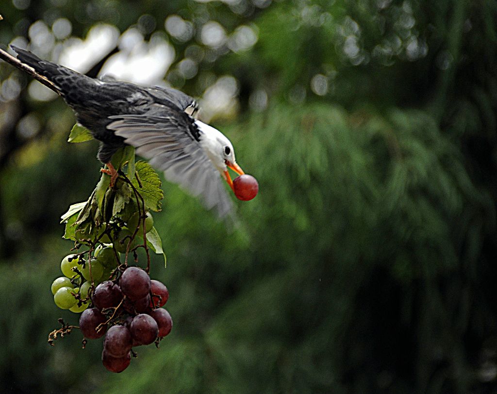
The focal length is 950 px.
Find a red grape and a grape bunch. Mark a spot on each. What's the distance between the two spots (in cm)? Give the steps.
Red grape: pixel (135, 283), depth: about 66.9 cm
Grape bunch: pixel (109, 268), depth: about 71.7 cm
Offset across the image: about 2.6 cm
Depth offset = 71.7 - 66.9 = 4.8 cm
Total distance = sqrt(offset across the image^2 + depth offset^2) = sqrt(2.6^2 + 4.8^2) = 5.5 cm
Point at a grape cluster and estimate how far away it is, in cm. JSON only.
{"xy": [112, 304], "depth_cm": 68.8}
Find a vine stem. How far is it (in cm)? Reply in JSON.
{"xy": [142, 220], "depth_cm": 69.3}
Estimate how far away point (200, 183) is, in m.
0.72
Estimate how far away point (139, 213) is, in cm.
69.5
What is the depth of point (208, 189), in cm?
71.4
